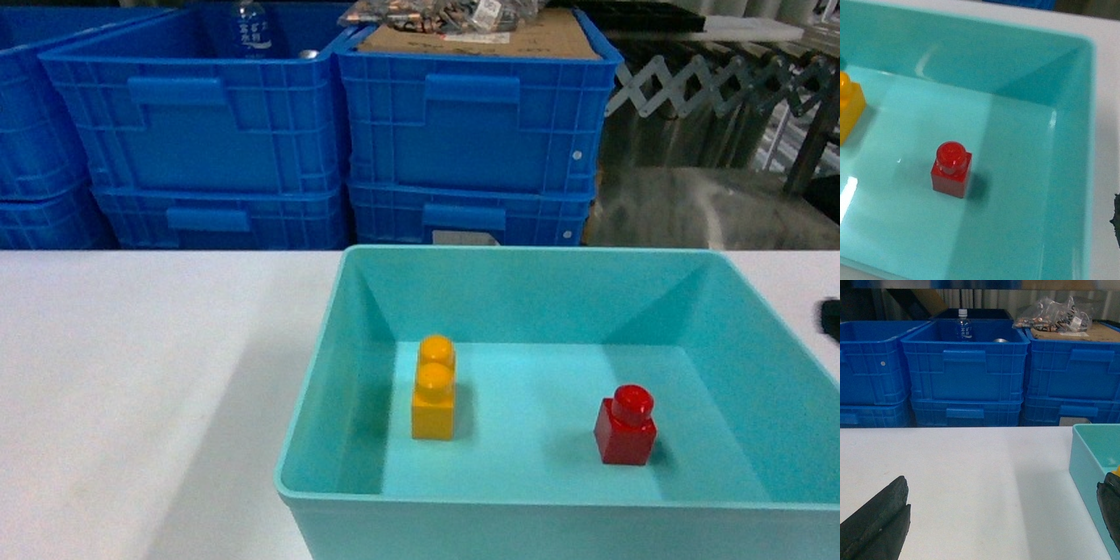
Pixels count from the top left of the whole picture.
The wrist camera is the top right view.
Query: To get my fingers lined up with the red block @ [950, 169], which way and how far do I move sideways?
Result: 0.2 cm left.
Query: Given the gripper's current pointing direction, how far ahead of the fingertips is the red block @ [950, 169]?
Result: Approx. 14.8 cm.
